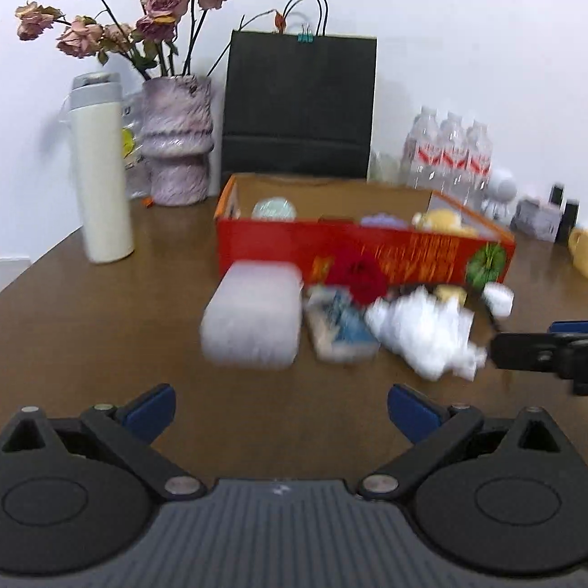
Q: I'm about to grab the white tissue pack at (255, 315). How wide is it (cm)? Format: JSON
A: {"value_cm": 6.5}
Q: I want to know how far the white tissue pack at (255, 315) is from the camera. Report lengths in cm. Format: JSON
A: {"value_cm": 21.9}
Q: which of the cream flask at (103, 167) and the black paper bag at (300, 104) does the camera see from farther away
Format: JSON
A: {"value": "black paper bag"}
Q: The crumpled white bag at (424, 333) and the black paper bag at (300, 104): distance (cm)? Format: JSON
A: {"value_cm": 44.1}
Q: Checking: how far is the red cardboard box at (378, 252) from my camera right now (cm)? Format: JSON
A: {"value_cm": 30.6}
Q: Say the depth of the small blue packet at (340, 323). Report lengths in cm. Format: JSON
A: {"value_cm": 24.9}
